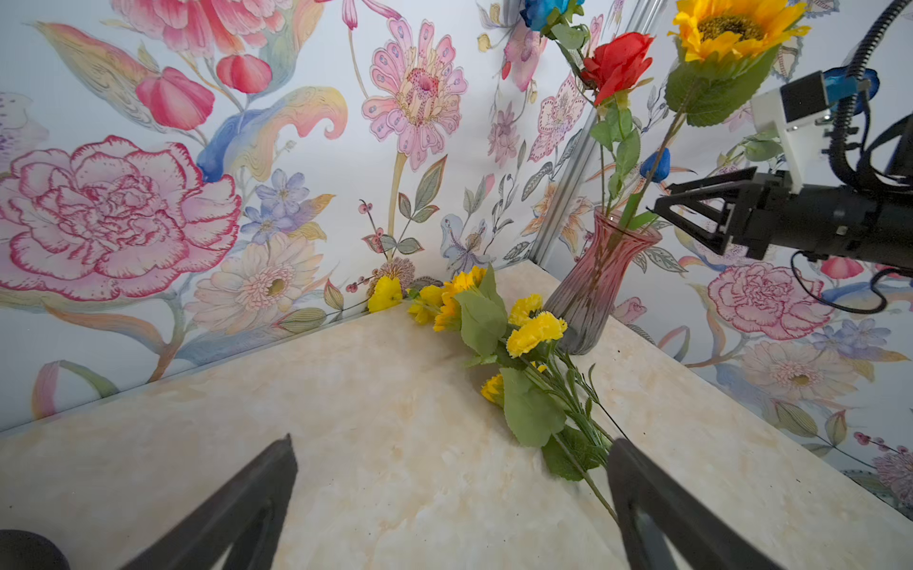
**Question:** How far must the jaws travel forward to reach the level of the yellow pompom flower at (547, 327)? Give it in cm. No need to be exact.
**Answer:** 22

**Question:** What lateral offset separates the yellow pompom flower at (547, 327) from the gripper's fingertips? Give it in cm. No need to be exact.
**Answer:** 10 right

